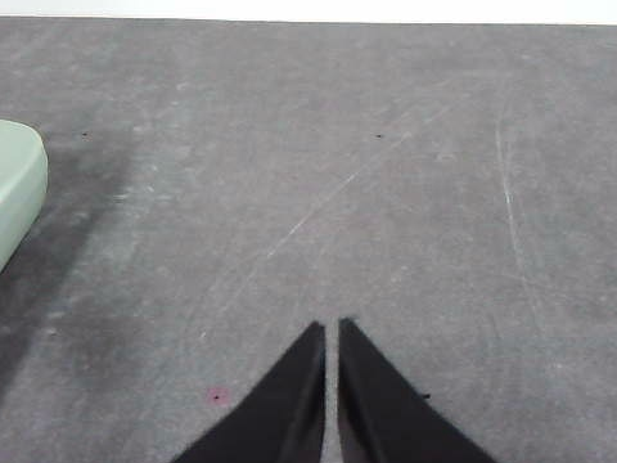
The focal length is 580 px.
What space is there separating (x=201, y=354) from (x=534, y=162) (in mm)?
285

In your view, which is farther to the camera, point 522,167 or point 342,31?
point 342,31

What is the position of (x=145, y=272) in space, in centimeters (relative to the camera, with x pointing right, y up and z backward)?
(-8.8, -2.2, -32.0)

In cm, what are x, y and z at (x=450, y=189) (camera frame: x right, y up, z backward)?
(9.7, 2.9, -39.2)

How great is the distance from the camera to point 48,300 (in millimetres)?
302

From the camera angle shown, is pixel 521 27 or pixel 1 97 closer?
pixel 1 97

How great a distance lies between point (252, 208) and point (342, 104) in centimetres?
17.4

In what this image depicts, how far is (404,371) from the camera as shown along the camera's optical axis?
269 millimetres

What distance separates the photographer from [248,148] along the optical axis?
0.433m

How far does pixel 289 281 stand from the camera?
316 mm

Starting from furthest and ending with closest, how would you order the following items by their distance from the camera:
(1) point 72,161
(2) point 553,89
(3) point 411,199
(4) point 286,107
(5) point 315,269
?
(2) point 553,89
(4) point 286,107
(1) point 72,161
(3) point 411,199
(5) point 315,269

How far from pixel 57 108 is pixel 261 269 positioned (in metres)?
0.266

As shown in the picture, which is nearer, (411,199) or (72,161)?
(411,199)

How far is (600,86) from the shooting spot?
21.46 inches

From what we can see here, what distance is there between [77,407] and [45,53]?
44.4 cm

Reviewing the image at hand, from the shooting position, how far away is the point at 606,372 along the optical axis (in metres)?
0.270

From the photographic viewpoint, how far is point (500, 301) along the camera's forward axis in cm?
30.7

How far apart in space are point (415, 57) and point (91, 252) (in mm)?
405

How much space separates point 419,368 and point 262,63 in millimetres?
391

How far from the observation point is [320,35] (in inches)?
25.44

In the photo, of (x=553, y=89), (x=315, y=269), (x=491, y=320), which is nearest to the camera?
(x=491, y=320)

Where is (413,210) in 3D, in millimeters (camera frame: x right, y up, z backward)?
(68, 14, -373)

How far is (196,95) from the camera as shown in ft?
1.661
